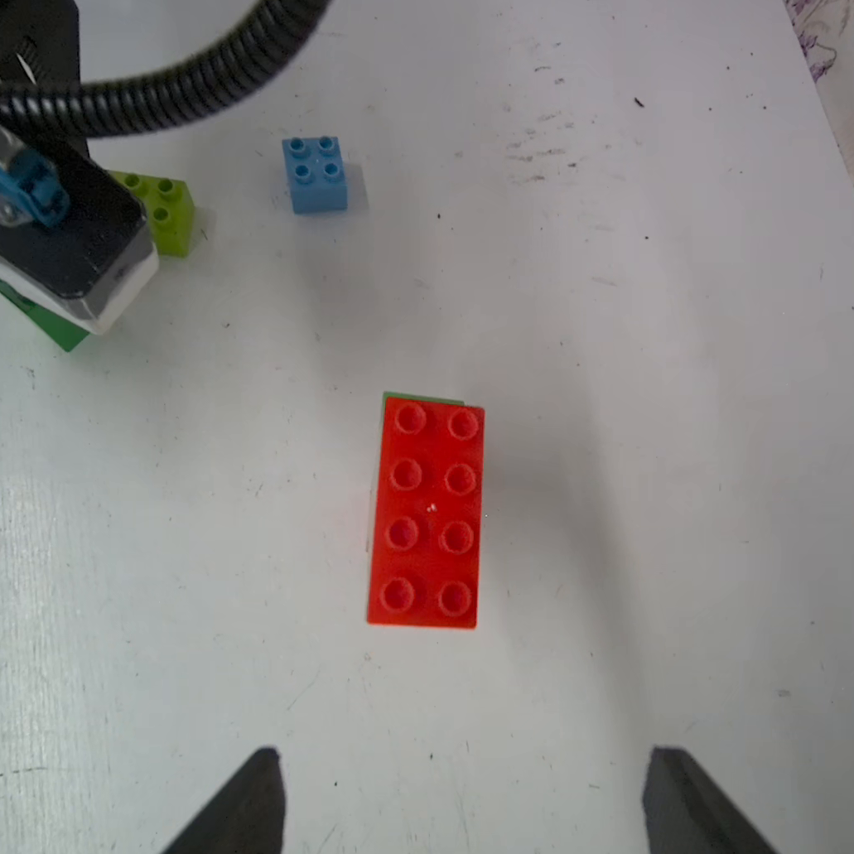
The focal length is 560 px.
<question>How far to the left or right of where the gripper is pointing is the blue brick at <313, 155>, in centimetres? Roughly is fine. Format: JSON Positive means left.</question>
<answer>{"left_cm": 9}</answer>
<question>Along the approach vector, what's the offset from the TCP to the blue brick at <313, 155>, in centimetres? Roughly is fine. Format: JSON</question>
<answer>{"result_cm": 29}</answer>
